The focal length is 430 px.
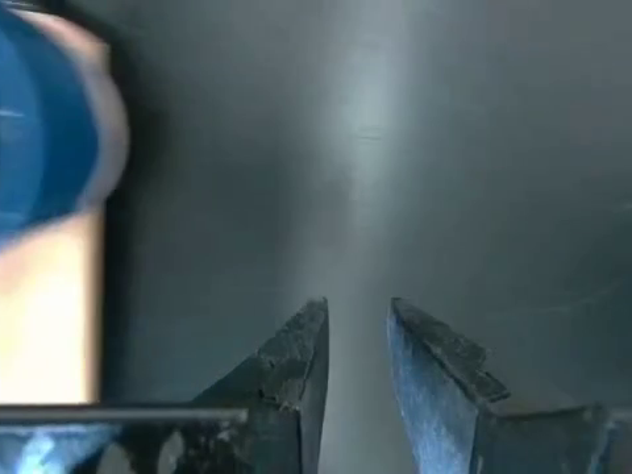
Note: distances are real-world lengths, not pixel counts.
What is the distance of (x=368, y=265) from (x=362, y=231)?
25mm

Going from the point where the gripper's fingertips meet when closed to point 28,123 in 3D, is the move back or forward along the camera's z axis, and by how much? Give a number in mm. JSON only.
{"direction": "forward", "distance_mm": 45}

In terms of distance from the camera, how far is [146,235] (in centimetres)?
28.1

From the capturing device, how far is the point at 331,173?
0.280m

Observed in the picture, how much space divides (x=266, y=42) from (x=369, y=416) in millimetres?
268

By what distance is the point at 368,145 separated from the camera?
10.92 inches

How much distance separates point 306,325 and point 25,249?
0.703 ft

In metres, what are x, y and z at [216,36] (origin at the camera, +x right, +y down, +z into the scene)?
(-0.059, -0.119, 0.254)

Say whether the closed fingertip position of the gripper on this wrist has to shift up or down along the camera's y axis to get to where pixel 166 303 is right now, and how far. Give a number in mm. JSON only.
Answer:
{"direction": "down", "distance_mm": 26}

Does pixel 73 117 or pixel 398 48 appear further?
pixel 398 48

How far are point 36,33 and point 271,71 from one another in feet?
0.418

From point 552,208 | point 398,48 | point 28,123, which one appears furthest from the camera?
point 552,208

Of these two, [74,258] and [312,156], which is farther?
[312,156]

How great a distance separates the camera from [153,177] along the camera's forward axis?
0.272 meters

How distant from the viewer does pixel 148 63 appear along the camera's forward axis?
0.255 meters

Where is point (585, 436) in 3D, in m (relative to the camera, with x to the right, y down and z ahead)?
(0.023, 0.017, 0.036)

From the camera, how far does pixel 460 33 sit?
264 mm

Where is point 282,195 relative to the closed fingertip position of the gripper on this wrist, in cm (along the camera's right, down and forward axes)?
(-3.3, -4.7, 17.2)

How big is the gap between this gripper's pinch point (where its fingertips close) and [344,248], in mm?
185

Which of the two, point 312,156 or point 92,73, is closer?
point 92,73

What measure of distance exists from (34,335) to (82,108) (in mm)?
142

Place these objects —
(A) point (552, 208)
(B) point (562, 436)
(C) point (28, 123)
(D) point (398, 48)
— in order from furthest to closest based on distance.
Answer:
(A) point (552, 208) > (D) point (398, 48) > (C) point (28, 123) > (B) point (562, 436)

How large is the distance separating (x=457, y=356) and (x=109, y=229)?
260 millimetres

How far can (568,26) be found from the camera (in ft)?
0.880

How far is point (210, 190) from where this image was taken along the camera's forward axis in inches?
10.90

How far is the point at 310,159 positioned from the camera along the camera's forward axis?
277mm

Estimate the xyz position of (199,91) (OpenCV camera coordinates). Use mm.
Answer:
(-71, -89, 261)
